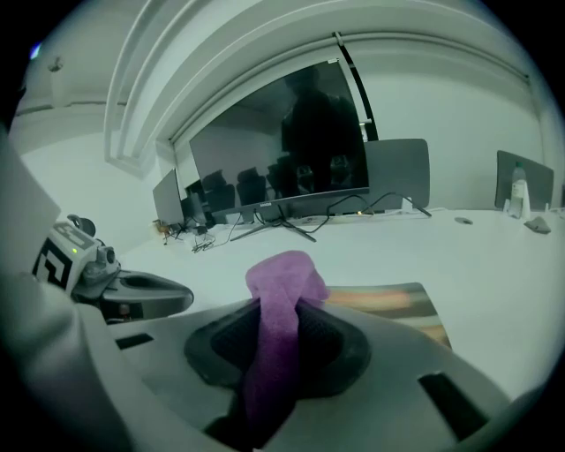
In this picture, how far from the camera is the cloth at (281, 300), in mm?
Roughly 81 millimeters from the viewpoint.
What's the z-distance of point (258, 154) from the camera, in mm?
366 millimeters, roughly.
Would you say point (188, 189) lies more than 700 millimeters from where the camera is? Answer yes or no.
yes
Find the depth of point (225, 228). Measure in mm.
702 millimeters.
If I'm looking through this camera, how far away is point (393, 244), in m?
Its depth is about 0.245 meters.
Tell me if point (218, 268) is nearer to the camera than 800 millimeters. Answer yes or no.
yes
